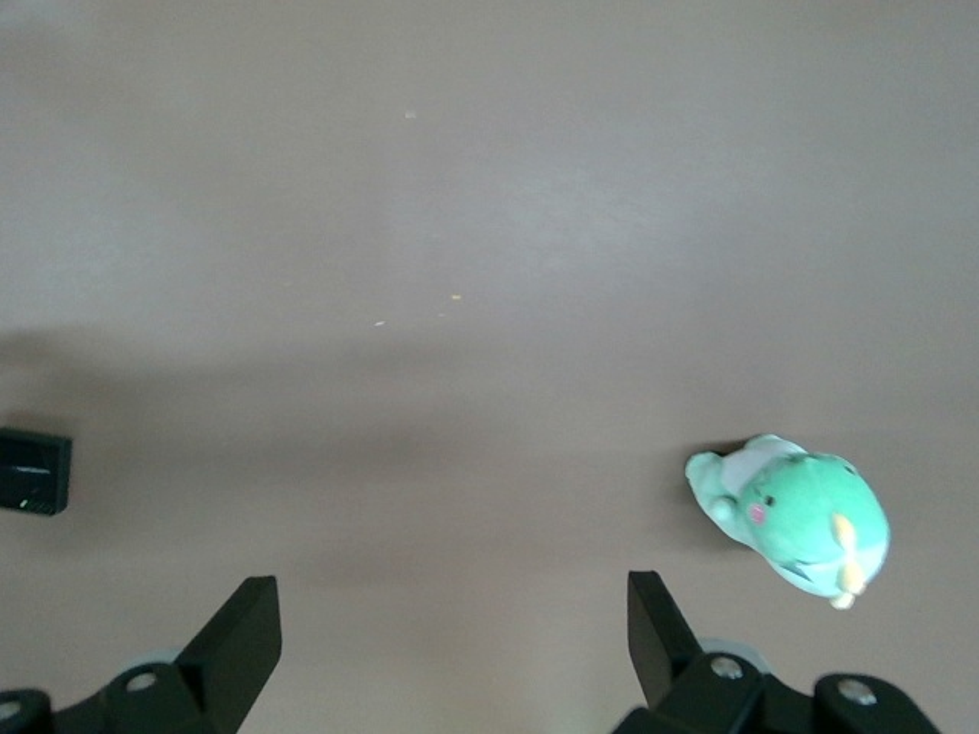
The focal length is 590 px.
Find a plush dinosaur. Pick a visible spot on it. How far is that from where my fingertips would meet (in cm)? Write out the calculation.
Where the fingertips would meet: pixel (454, 584), depth ≈ 16.4 cm
Plush dinosaur: pixel (794, 517), depth ≈ 44.3 cm
Ahead = object depth - fingertip depth = 44.3 - 16.4 = 27.9 cm
Right of the fingertips ≈ 23.8 cm
Down from the fingertips ≈ 5.2 cm
Total distance = √(ahead² + right² + down²) = √(27.9² + 23.8² + 5.2²) = 37.0 cm
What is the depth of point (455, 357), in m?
0.596
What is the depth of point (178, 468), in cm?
61.4
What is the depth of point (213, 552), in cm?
62.8
